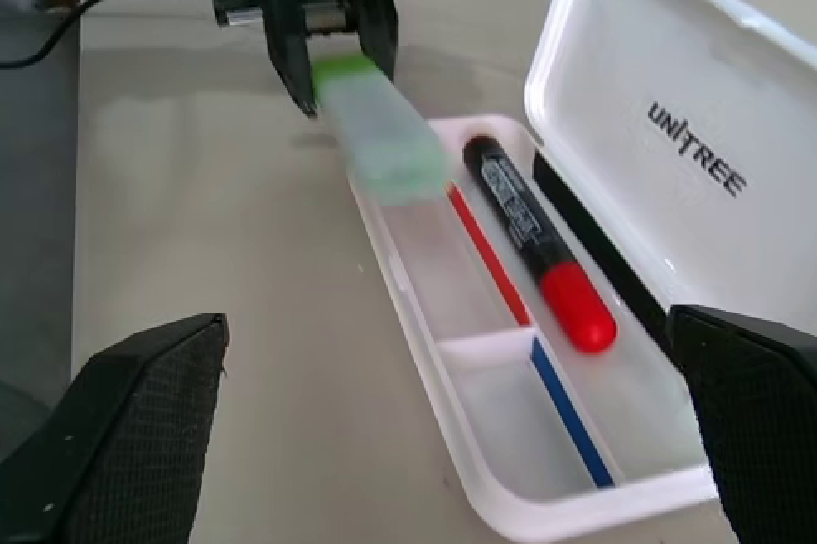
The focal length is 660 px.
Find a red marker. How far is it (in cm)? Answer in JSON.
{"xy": [567, 289], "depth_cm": 24.2}
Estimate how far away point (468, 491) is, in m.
0.20
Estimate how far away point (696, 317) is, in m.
0.10
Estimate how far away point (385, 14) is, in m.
0.29
